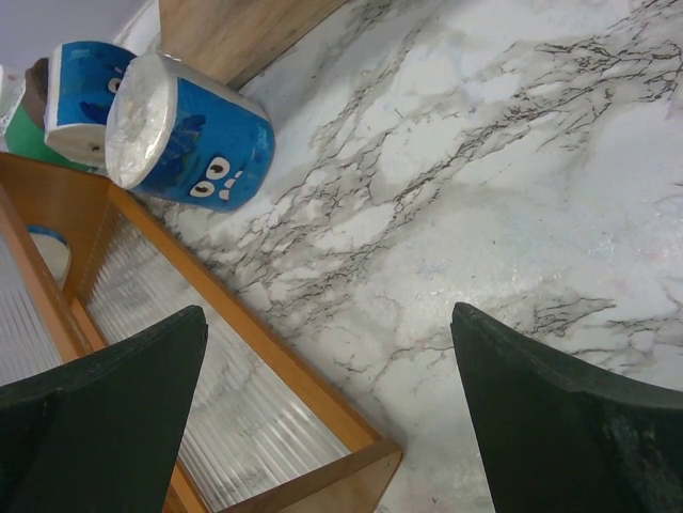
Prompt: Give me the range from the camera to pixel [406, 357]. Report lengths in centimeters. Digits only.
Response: 27.9

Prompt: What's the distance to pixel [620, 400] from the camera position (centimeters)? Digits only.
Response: 6.3

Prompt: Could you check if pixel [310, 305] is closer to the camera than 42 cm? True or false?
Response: true

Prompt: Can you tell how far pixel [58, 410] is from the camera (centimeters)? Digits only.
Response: 7.3

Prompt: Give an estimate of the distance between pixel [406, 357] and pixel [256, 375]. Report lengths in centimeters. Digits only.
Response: 14.8

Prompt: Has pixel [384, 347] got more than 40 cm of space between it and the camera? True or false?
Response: false

